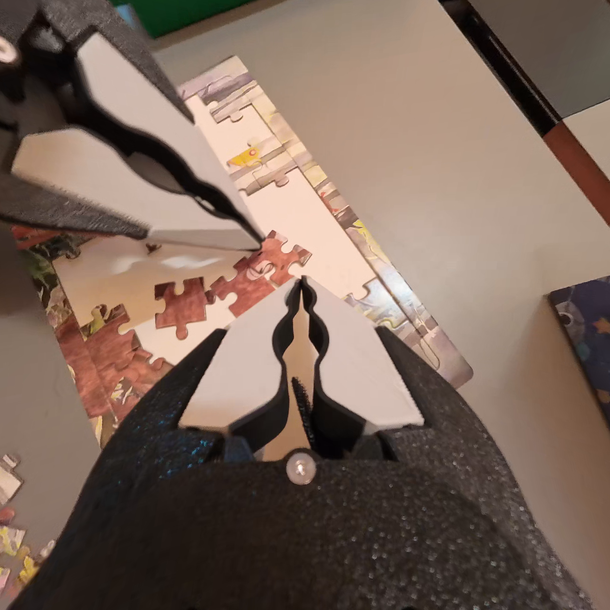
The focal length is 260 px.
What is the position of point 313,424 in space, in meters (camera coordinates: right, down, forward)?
(0.005, 0.071, 0.152)

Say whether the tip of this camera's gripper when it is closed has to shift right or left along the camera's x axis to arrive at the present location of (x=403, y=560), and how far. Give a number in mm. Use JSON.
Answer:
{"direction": "right", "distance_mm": 16}

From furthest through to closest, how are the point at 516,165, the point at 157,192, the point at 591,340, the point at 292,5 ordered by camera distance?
the point at 292,5
the point at 516,165
the point at 591,340
the point at 157,192

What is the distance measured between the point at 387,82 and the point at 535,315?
20.0 centimetres

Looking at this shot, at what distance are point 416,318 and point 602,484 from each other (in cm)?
12.8

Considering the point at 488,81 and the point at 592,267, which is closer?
the point at 592,267

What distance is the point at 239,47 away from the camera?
0.213 meters

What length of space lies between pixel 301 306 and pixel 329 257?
0.039m

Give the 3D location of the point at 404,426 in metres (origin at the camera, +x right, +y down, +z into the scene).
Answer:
(0.025, 0.030, 0.064)

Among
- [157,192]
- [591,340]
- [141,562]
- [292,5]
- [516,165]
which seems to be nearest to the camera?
[141,562]

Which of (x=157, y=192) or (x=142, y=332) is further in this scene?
(x=142, y=332)

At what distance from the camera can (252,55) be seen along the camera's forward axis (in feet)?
0.692

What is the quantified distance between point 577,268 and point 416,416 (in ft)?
0.596

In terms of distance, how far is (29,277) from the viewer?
0.594ft

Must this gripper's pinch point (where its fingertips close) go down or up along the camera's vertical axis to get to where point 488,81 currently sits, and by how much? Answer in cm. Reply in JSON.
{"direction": "up", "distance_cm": 15.4}

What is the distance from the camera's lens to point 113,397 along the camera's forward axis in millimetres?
162

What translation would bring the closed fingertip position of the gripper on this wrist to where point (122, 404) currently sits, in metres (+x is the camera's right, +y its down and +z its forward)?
(-0.113, 0.078, 0.008)

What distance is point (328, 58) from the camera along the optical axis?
8.11 inches

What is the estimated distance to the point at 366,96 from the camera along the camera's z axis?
7.76 inches

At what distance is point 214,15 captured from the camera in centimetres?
22.2

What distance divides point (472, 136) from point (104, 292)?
284mm

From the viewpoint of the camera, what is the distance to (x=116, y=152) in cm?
9.9

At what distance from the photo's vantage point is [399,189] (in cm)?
18.0

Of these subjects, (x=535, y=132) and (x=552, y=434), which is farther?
(x=535, y=132)

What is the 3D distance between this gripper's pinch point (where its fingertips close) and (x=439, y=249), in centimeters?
9.5

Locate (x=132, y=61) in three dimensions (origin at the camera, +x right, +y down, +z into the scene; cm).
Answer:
(-6.9, -9.7, 10.2)
